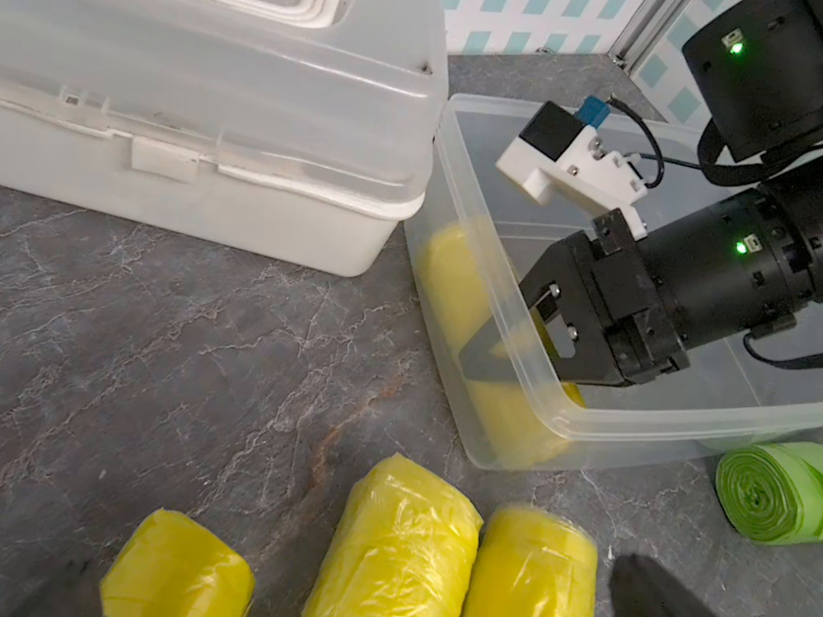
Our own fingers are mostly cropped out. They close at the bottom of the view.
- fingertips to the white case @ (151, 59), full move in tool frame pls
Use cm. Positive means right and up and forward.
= [-8.7, +6.1, +19.5]
